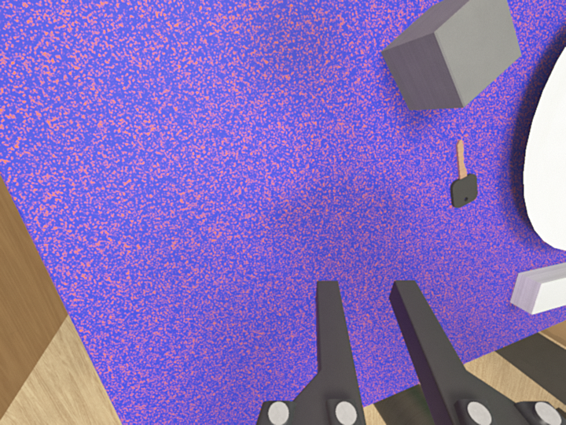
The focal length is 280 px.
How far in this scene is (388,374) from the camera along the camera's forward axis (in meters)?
0.288

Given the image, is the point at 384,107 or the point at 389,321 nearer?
the point at 384,107

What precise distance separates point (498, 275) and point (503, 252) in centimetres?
2.8

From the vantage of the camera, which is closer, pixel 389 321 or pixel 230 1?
pixel 230 1

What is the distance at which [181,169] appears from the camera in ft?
0.557

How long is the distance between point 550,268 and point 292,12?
37.0 centimetres

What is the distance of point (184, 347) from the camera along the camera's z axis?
20.7 cm

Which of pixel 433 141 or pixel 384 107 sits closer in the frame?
pixel 384 107

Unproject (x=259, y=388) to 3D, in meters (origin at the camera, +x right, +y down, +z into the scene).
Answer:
(-0.020, 0.152, 0.242)

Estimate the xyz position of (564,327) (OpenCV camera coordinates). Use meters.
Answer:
(1.376, 0.564, 1.366)

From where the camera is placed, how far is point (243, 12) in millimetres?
155

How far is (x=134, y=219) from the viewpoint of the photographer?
170mm

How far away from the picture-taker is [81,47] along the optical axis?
0.139 meters

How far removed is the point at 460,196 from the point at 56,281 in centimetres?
30.2

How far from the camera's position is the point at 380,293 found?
250 millimetres

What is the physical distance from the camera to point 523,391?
195.0cm

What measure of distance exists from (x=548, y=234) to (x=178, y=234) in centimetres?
33.1

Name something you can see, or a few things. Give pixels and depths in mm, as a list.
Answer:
- block (540,289): 282 mm
- key (464,183): 237 mm
- cube (452,53): 149 mm
